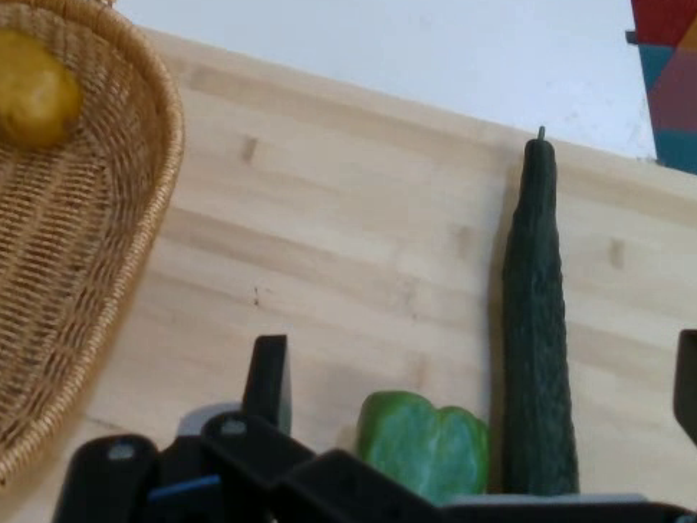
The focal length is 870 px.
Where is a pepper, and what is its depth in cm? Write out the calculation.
Position in the image: (423, 441)
Endpoints: (357, 428), (488, 467)
Apparent span = √((488 − 357)² + (467 − 428)²) = 137 px
Real span ≈ 6.5 cm
Distance = focal length × real span ÷ apparent span = 870 × 6.5 ÷ 137 = 41.3 cm
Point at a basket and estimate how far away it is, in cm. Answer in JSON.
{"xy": [137, 173], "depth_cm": 54.6}
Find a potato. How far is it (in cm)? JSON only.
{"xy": [9, 84], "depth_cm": 52.0}
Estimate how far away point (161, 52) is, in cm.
62.4
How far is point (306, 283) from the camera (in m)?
0.529
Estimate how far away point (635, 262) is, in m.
0.558
